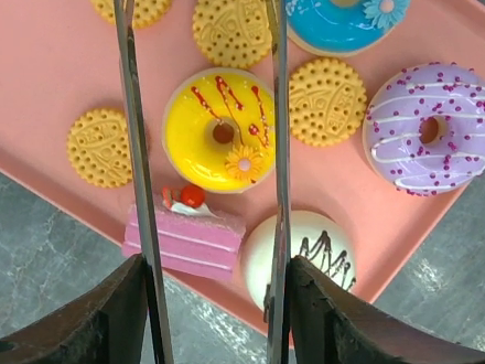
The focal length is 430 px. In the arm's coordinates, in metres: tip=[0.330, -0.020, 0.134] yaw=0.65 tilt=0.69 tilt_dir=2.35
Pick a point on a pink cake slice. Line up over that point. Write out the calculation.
Pink cake slice: pixel (198, 246)
Spot straight below the gripper: (237, 204)
Error right in the image ~ -0.021 m
Error up in the image ~ -0.019 m
Image right, in the arm's axes = (cos(yaw), sin(yaw)) = (cos(0.65), sin(0.65)) = (0.796, 0.605)
Image up, in the arm's axes = (-sin(yaw), cos(yaw)) = (-0.605, 0.796)
Move = error right * image right + error up * image up = -0.021 * (0.796, 0.605) + (-0.019) * (-0.605, 0.796) = (-0.005, -0.028) m
Target = tip + move = (0.330, -0.020) + (-0.005, -0.028) = (0.325, -0.048) m
Length of the move = sqrt((-0.005)**2 + (-0.028)**2) = 0.028 m
Lined up before moving (within 0.02 m)? 0.028 >= 0.02, so no
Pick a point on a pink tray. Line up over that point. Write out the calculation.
Pink tray: pixel (18, 59)
Spot straight below the gripper: (237, 204)
Error right in the image ~ -0.130 m
Error up in the image ~ 0.088 m
Image right, in the arm's axes = (cos(yaw), sin(yaw)) = (cos(0.65), sin(0.65)) = (0.796, 0.605)
Image up, in the arm's axes = (-sin(yaw), cos(yaw)) = (-0.605, 0.796)
Move = error right * image right + error up * image up = -0.130 * (0.796, 0.605) + 0.088 * (-0.605, 0.796) = (-0.157, -0.009) m
Target = tip + move = (0.330, -0.020) + (-0.157, -0.009) = (0.173, -0.029) m
Length of the move = sqrt((-0.157)**2 + (-0.009)**2) = 0.157 m
Lined up before moving (within 0.02 m)? 0.157 >= 0.02, so no
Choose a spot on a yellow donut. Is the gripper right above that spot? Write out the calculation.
Yellow donut: pixel (218, 119)
Spot straight below the gripper: (237, 204)
Error right in the image ~ -0.009 m
Error up in the image ~ 0.051 m
Image right, in the arm's axes = (cos(yaw), sin(yaw)) = (cos(0.65), sin(0.65)) = (0.796, 0.605)
Image up, in the arm's axes = (-sin(yaw), cos(yaw)) = (-0.605, 0.796)
Move = error right * image right + error up * image up = -0.009 * (0.796, 0.605) + 0.051 * (-0.605, 0.796) = (-0.038, 0.035) m
Target = tip + move = (0.330, -0.020) + (-0.038, 0.035) = (0.292, 0.015) m
Length of the move = sqrt((-0.038)**2 + 0.035**2) = 0.052 m
Lined up (within 0.02 m)? 0.052 >= 0.02, so no
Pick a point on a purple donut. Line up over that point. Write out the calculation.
Purple donut: pixel (431, 134)
Spot straight below the gripper: (237, 204)
Error right in the image ~ 0.107 m
Error up in the image ~ 0.043 m
Image right, in the arm's axes = (cos(yaw), sin(yaw)) = (cos(0.65), sin(0.65)) = (0.796, 0.605)
Image up, in the arm's axes = (-sin(yaw), cos(yaw)) = (-0.605, 0.796)
Move = error right * image right + error up * image up = 0.107 * (0.796, 0.605) + 0.043 * (-0.605, 0.796) = (0.059, 0.099) m
Target = tip + move = (0.330, -0.020) + (0.059, 0.099) = (0.389, 0.079) m
Length of the move = sqrt(0.059**2 + 0.099**2) = 0.115 m
Lined up before moving (within 0.02 m)? 0.115 >= 0.02, so no
